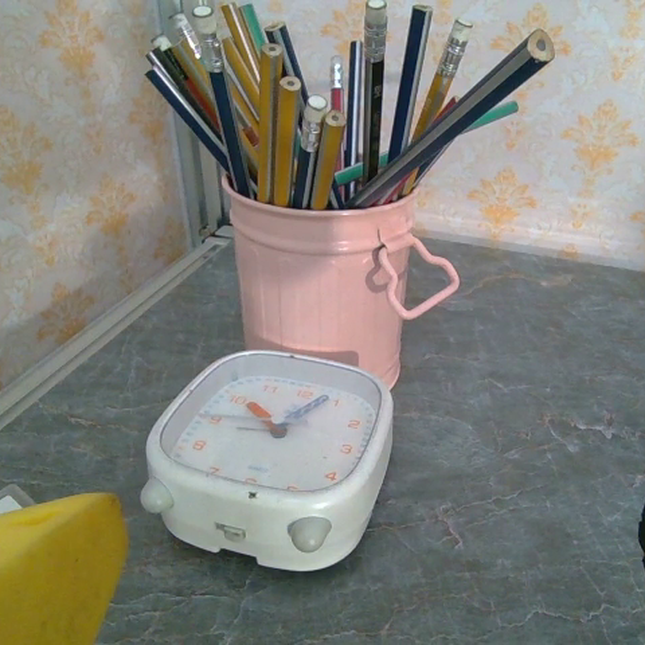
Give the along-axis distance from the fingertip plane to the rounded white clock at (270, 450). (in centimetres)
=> Roughly 9.7 centimetres ahead of the tips.
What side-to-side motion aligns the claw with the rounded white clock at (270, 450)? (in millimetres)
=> 42 millimetres left or so.
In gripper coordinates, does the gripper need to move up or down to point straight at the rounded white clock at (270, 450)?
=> The gripper should go down.
